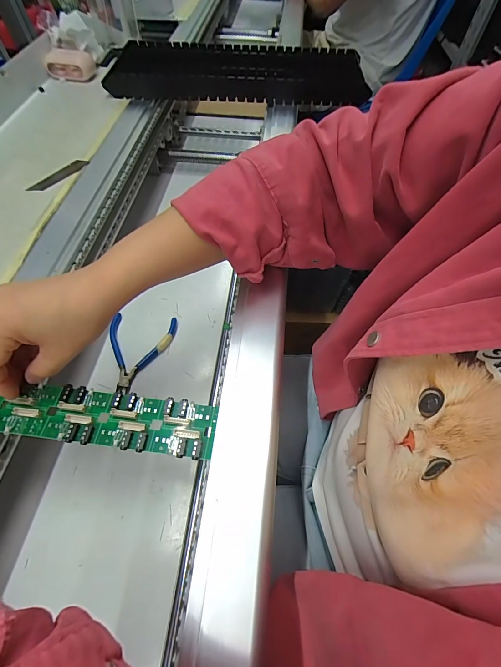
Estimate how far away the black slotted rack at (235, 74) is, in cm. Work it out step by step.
Endpoints: (101, 80), (369, 89)
True size ≈ 44.7 cm
Size in pixels = √((369 − 101)² + (89 − 80)²) = 268 px
Focal length ≈ 320 px
Distance = focal length × true size ÷ size in pixels = 320 × 44.7 ÷ 268 = 53.4 cm
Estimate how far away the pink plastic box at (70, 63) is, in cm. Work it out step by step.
Endpoints: (44, 62), (96, 68)
True size ≈ 8.7 cm
Size in pixels = √((96 − 44)² + (68 − 62)²) = 52 px
Distance = focal length × true size ÷ size in pixels = 320 × 8.7 ÷ 52 = 53.5 cm
